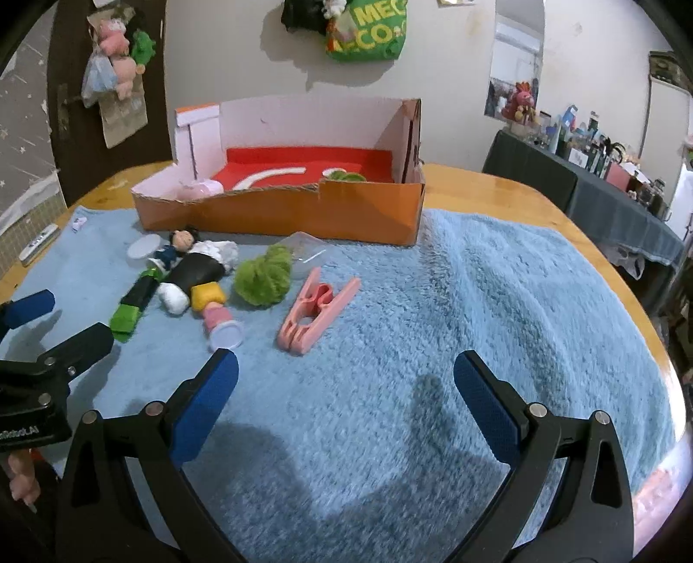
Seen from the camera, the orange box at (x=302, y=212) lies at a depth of 7.5 in.
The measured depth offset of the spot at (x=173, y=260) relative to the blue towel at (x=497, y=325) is 1.3 in.
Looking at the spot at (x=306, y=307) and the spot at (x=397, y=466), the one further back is the spot at (x=306, y=307).
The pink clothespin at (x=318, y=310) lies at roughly 5.8 in from the camera.
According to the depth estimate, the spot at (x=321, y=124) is 13.1 in from the camera.
